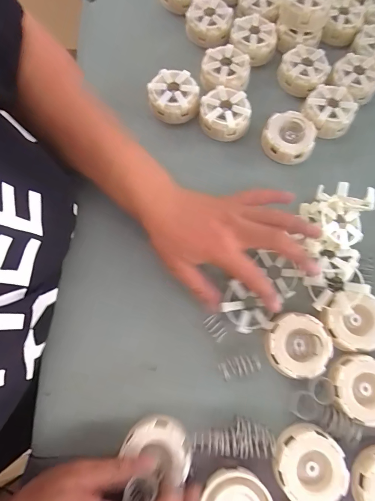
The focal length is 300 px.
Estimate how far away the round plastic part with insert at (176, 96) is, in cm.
38.0
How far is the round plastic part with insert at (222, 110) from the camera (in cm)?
37.3
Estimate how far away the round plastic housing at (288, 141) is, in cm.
37.2
